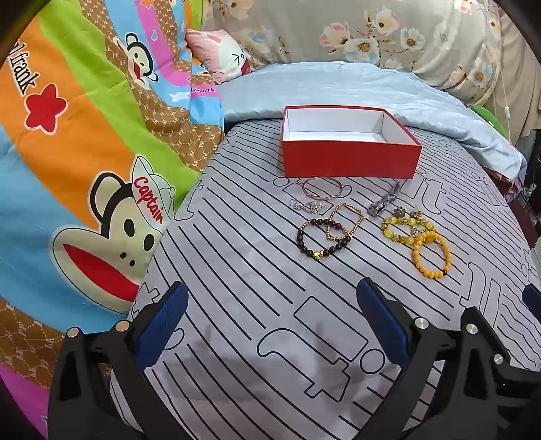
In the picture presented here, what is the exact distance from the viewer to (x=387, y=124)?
37.0 cm

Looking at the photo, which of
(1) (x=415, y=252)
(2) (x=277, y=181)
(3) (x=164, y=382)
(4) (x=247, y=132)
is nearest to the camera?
(3) (x=164, y=382)

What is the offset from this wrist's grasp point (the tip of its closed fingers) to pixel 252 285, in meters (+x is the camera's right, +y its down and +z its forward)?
(-0.019, 0.036, 0.086)

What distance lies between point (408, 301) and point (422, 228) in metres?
0.114

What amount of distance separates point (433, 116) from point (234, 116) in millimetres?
611

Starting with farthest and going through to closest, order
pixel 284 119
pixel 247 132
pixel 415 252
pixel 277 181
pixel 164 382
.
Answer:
pixel 247 132 → pixel 284 119 → pixel 277 181 → pixel 415 252 → pixel 164 382

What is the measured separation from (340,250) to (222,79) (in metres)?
0.961

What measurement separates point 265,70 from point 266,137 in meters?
0.807

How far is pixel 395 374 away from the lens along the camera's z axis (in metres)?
0.127

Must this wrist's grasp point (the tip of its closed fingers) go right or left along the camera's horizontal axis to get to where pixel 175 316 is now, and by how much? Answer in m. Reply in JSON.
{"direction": "left", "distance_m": 0.050}

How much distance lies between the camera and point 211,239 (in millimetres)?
263

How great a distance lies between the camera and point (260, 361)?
16.0 centimetres

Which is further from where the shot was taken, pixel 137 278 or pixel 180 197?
pixel 180 197

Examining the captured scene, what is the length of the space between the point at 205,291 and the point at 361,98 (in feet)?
2.093

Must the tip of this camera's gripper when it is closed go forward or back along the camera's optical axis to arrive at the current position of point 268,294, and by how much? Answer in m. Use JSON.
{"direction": "forward", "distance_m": 0.077}

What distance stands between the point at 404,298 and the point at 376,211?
123mm

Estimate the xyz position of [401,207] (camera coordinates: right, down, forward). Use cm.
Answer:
(18.1, -1.6, 24.7)

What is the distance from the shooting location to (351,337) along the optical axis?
164mm

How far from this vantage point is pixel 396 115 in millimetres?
424

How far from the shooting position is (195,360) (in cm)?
16.2

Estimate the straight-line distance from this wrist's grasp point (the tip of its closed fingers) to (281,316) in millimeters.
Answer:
86

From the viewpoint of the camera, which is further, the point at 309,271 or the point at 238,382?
the point at 309,271

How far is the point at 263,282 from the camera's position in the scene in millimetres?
217

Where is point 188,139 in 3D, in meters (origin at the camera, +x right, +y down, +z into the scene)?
(-0.204, -0.201, 0.465)

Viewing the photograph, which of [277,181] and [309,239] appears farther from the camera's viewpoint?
[277,181]

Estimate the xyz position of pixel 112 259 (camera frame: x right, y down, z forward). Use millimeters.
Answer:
(-194, 48, 197)

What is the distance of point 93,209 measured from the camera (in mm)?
179
